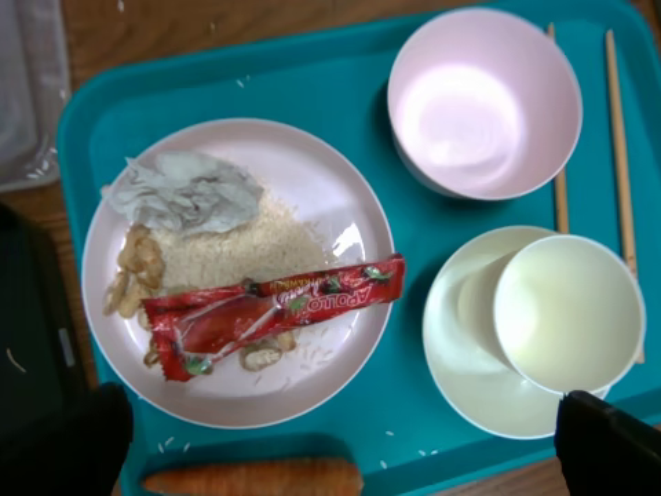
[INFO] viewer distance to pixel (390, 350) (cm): 29.2
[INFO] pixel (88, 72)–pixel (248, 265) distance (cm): 17.0
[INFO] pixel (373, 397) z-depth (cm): 28.8
